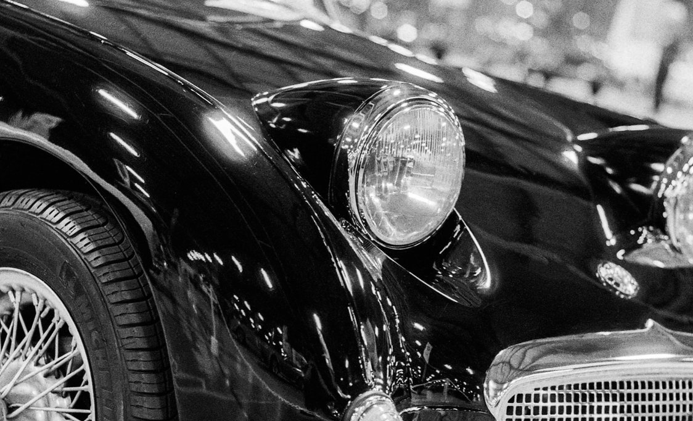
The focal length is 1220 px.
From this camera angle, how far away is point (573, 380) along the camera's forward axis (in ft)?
5.92

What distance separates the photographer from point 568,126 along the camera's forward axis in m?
2.55

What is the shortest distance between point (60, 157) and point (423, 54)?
1214 mm

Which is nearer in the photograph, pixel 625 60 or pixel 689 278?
pixel 689 278

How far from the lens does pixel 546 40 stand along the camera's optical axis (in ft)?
85.3

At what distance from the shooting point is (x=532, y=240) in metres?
2.05

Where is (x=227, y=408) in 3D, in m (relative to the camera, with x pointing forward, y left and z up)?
(1.59, 0.16, -0.26)

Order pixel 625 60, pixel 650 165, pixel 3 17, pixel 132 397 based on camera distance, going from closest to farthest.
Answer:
1. pixel 132 397
2. pixel 3 17
3. pixel 650 165
4. pixel 625 60

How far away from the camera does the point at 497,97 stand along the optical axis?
252 centimetres

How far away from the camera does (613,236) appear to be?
2.21 meters

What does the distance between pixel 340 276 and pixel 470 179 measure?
513 millimetres

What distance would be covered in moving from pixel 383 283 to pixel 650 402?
492mm

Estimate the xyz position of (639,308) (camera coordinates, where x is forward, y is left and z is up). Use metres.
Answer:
(2.03, -0.49, -0.16)

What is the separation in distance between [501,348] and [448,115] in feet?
1.21

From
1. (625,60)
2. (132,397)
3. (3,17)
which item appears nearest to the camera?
(132,397)

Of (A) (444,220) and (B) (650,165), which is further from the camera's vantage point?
(B) (650,165)

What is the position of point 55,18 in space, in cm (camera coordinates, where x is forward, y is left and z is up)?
(200, 47, 31)

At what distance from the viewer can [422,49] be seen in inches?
703

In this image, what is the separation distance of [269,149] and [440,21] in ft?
72.0

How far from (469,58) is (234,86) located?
21543mm

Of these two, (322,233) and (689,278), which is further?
(689,278)

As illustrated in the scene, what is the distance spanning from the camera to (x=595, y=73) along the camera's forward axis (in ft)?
65.3

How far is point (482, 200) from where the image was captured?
6.81 ft
